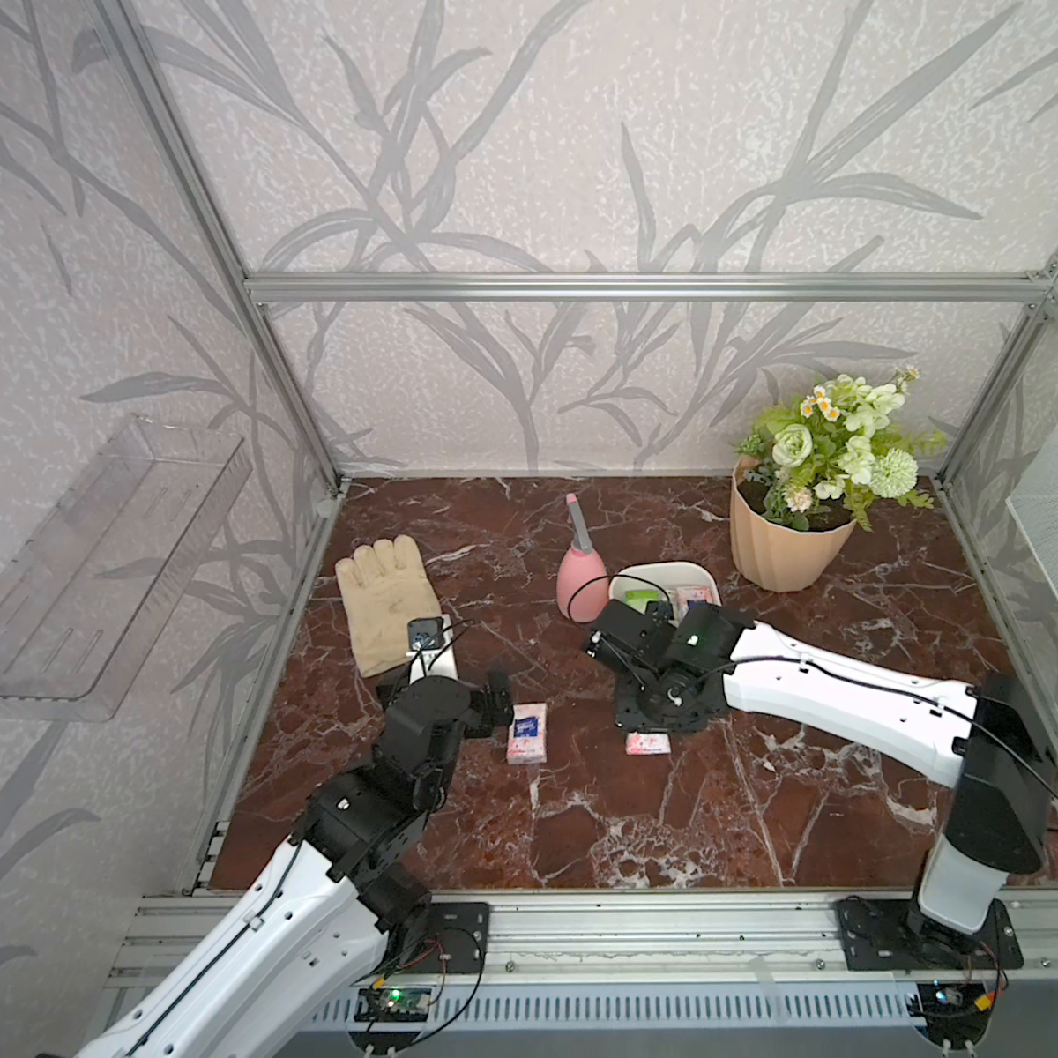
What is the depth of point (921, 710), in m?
0.471
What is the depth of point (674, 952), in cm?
74.1
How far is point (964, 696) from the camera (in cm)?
46.9
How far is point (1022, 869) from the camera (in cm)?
47.0
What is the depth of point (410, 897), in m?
0.660
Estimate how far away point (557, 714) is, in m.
0.930
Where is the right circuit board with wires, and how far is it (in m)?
(952, 1013), 0.723 m
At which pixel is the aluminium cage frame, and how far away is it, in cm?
(581, 943), 75.7 cm
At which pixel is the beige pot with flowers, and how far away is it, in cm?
(790, 526), 92.4 cm
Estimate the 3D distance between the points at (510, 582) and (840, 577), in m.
0.551
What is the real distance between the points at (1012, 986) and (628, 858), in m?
0.442
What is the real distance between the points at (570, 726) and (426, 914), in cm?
30.6
